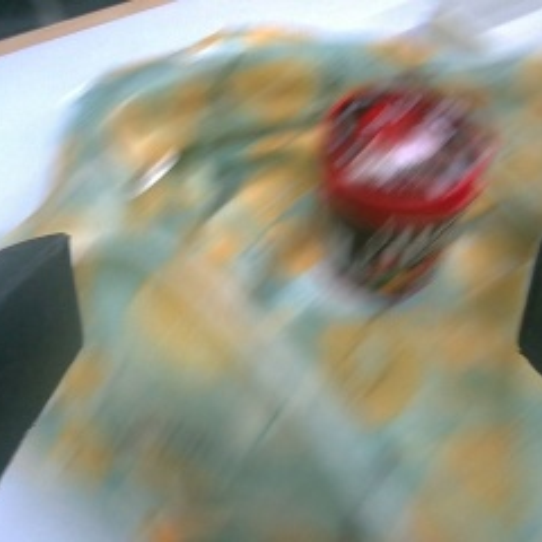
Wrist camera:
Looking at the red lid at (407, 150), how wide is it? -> Approx. 6.2 centimetres.
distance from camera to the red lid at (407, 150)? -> Approx. 18.8 centimetres.
